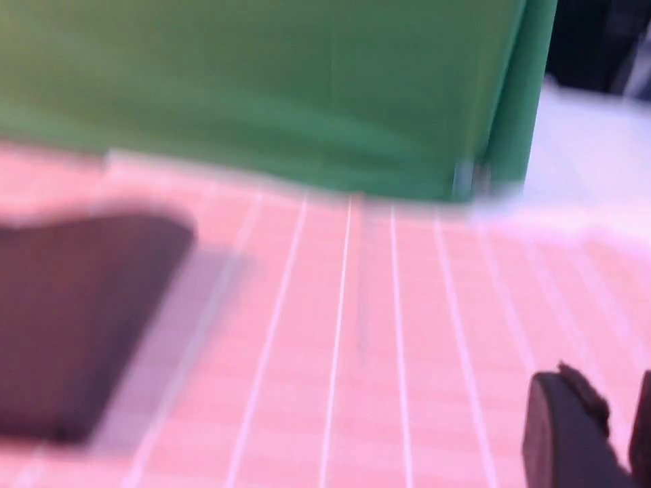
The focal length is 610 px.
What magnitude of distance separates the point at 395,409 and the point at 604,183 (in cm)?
50.7

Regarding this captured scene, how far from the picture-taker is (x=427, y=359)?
0.409 m

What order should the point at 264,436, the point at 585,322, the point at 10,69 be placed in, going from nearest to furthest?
the point at 264,436
the point at 585,322
the point at 10,69

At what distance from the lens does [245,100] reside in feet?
2.056

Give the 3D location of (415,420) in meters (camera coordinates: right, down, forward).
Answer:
(0.053, 0.104, 0.358)

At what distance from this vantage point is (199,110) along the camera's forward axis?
2.063 feet

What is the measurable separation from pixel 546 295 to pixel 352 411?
0.728 ft

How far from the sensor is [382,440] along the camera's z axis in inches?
13.42

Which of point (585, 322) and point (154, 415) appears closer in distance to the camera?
point (154, 415)

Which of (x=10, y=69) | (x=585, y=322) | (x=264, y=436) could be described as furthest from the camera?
(x=10, y=69)

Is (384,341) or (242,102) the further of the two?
(242,102)

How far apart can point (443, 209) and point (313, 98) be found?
0.174 metres

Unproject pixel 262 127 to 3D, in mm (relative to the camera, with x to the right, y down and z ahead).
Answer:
(-64, -120, 641)

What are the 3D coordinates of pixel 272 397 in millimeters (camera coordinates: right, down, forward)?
(-31, 90, 362)

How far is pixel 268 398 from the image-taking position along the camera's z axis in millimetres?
362

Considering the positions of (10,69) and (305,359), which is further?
(10,69)

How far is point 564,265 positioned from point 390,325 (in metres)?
0.203

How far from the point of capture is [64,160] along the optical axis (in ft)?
1.979

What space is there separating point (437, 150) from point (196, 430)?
1.433ft

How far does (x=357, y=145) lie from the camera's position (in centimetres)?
65.8

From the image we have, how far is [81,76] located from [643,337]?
0.546 metres

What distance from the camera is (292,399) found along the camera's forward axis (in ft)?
1.190

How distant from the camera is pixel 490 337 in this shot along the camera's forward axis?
1.435ft
